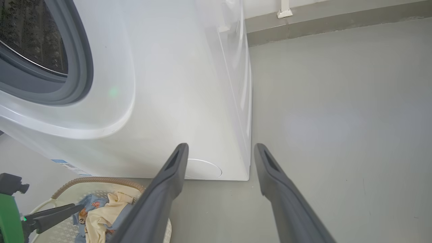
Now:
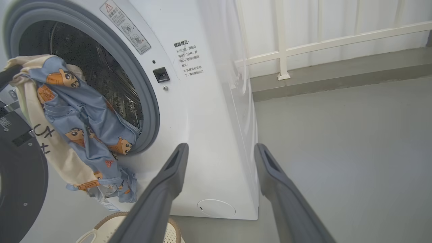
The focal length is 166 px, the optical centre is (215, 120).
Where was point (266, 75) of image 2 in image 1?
[264, 15]
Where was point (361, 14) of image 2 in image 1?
out of view
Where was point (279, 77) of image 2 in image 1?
[279, 15]
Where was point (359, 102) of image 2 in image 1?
[375, 43]
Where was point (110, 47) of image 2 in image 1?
out of view
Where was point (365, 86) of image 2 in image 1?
[381, 25]
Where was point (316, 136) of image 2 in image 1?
[322, 83]
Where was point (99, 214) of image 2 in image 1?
[70, 179]
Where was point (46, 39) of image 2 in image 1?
out of view
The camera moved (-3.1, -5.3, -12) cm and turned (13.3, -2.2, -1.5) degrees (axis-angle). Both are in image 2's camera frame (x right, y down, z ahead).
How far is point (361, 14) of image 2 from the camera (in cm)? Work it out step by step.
Match in image 1: out of view, so can't triangulate
Depth by eye ≈ 78.1 cm
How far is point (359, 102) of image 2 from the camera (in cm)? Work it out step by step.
Match in image 1: (375, 43)
Lens distortion: too large to triangulate
Depth by eye ≈ 74.0 cm
